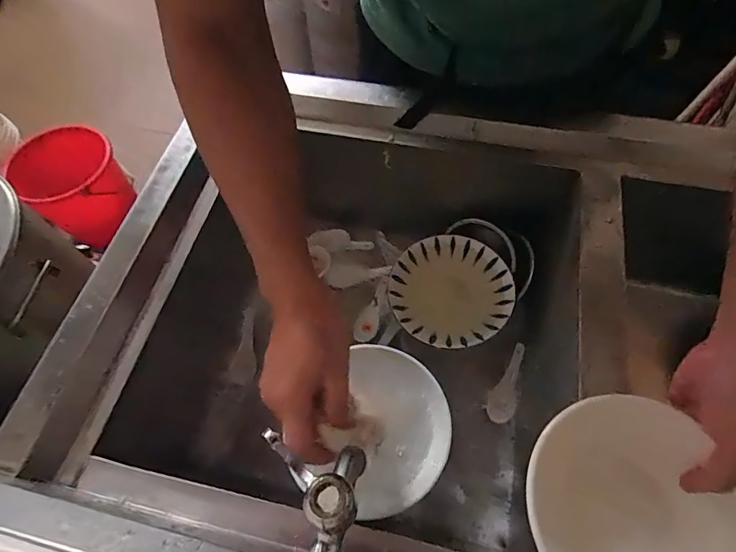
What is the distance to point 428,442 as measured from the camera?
477 millimetres

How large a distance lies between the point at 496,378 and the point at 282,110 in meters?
0.48

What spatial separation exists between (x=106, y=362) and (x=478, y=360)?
0.50 m

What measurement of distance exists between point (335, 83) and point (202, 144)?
10.60 inches

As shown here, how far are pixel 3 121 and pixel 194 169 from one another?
1.26 m

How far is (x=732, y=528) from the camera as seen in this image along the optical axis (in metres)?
0.32

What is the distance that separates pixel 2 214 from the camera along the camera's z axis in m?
0.57

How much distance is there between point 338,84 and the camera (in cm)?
57.1

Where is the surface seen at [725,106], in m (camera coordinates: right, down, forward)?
(0.889, -0.421, 1.050)

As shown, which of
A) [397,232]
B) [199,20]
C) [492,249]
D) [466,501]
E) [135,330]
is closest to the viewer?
[199,20]

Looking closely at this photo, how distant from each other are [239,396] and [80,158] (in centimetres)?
94.6

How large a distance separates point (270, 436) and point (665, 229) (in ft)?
1.92

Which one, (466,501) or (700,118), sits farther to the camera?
(700,118)

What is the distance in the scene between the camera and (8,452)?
37.8 cm

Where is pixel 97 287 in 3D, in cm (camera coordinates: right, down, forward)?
(-28.9, 1.2, 45.4)

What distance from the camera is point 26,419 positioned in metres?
0.39

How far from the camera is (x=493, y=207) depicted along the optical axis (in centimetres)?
73.9

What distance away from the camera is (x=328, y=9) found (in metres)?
1.40

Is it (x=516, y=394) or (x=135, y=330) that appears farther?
(x=516, y=394)

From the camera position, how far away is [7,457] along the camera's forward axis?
377mm

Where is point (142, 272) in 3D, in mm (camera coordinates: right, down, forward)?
(-254, -3, 478)

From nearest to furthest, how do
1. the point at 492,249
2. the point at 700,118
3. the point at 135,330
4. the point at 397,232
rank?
the point at 135,330
the point at 492,249
the point at 397,232
the point at 700,118

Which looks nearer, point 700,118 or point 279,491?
point 279,491
